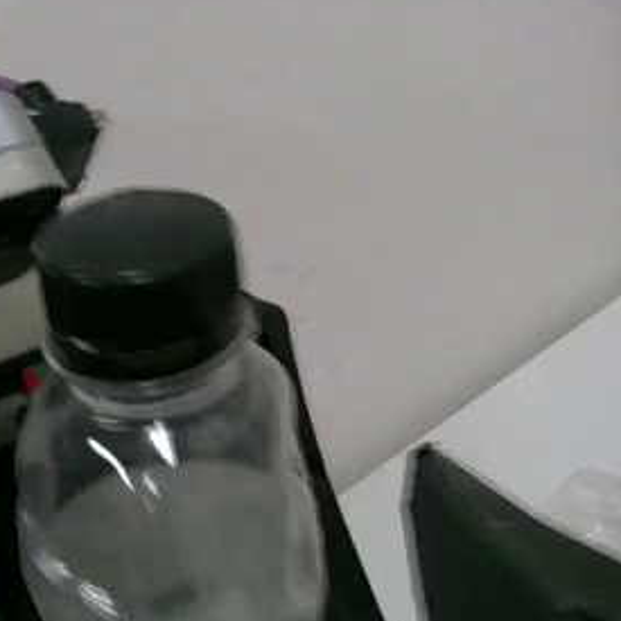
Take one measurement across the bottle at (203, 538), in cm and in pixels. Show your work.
Actual span ~ 5.2 cm
Edges: (25, 573), (318, 516)
Apparent span = sqrt((318 - 25)**2 + (573 - 516)**2) = 298 px
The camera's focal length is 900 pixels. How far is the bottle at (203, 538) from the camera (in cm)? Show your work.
Depth = focal length * actual span / apparent span = 900 * 5.2 / 298 = 15.7 cm
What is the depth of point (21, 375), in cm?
20.4
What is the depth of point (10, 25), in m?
0.69
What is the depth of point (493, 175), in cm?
80.7
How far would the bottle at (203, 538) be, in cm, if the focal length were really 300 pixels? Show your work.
Depth = focal length * actual span / apparent span = 300 * 5.2 / 298 = 5.2 cm
